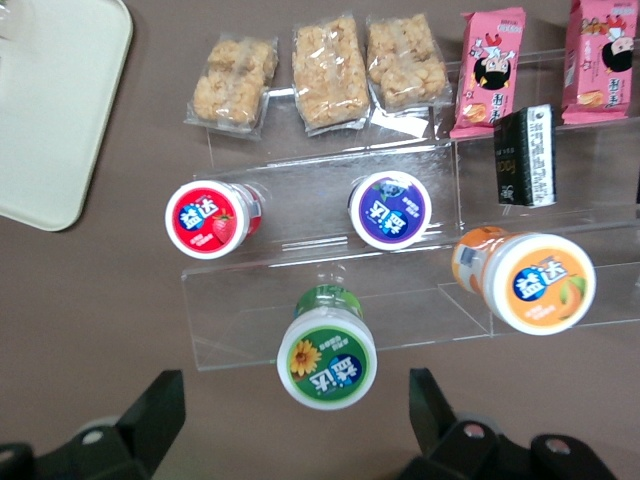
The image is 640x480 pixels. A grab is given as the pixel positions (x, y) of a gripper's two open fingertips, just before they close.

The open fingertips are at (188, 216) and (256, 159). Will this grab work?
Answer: No

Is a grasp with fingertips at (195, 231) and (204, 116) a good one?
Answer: No

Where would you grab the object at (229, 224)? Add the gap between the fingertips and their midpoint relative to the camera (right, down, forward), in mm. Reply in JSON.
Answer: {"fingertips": [[206, 168], [229, 265]], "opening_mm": 75, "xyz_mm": [-81, -17, 292]}

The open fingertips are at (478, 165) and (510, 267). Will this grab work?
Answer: No

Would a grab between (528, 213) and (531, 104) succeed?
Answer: Yes

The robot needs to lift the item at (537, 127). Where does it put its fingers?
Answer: [[476, 176], [561, 134]]

